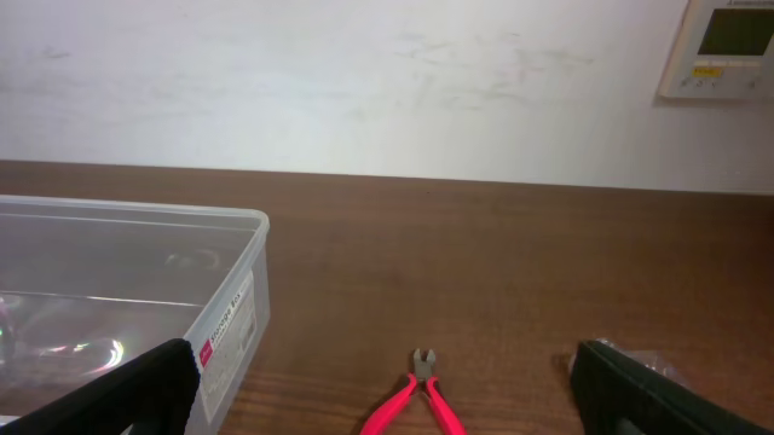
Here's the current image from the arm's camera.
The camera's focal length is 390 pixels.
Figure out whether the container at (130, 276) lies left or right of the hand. left
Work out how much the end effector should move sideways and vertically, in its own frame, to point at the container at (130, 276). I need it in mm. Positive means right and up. -226, -120
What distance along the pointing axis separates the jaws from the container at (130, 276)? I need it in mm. 218
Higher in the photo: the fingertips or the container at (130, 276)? the container at (130, 276)
